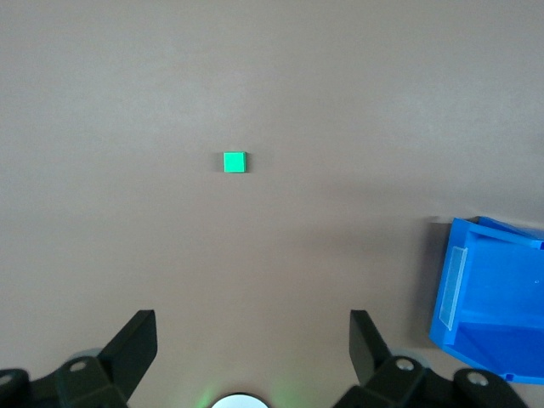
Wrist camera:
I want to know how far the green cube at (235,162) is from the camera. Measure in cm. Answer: Roughly 57.4 cm from the viewpoint.
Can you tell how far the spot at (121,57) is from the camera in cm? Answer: About 57.8 cm from the camera.
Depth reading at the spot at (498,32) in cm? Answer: Its depth is about 55.8 cm.
